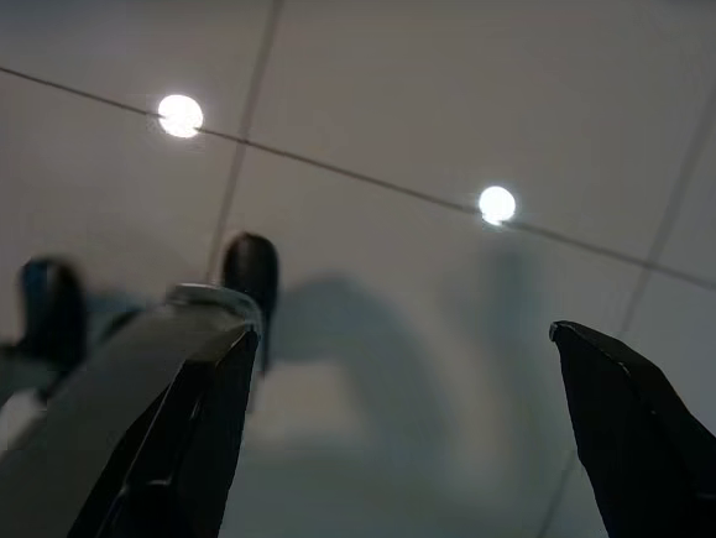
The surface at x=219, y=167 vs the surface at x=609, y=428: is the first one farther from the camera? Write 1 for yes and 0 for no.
1
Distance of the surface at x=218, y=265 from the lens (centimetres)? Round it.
63 cm.
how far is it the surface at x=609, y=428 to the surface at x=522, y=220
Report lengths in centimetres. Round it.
59 cm.
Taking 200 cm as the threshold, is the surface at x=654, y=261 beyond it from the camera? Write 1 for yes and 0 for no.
0
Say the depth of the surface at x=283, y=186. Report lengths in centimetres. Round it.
63 cm.
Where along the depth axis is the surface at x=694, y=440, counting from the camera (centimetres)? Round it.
7 cm.
